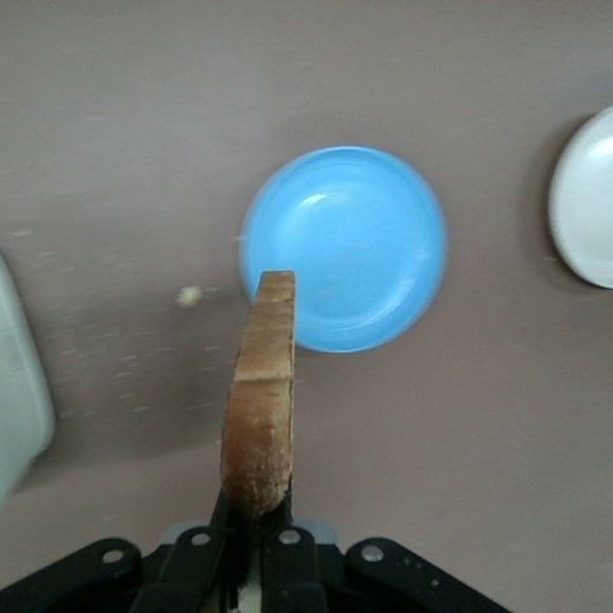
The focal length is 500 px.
How wide does the hand have to open to take the slice at [261, 396], in mm? Answer: 19 millimetres.
Depth reading at the slice at [261, 396], in mm? Answer: 150 millimetres.
